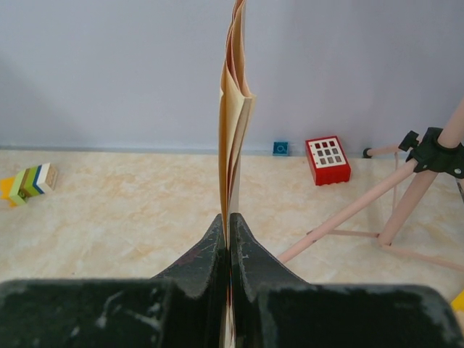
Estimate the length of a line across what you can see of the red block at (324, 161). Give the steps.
Physical size ~ 6.9 cm
Endpoints: (310, 164), (346, 157)
Apparent size = sqrt((346 - 310)**2 + (164 - 157)**2) = 37 px
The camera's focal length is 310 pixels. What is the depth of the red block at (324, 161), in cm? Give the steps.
Depth = focal length * physical size / apparent size = 310 * 6.9 / 37 = 57.8 cm
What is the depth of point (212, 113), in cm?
66.1
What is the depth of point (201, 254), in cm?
9.3
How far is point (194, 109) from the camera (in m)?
0.66
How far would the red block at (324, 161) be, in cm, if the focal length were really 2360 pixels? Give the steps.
Depth = focal length * physical size / apparent size = 2360 * 6.9 / 37 = 440.1 cm
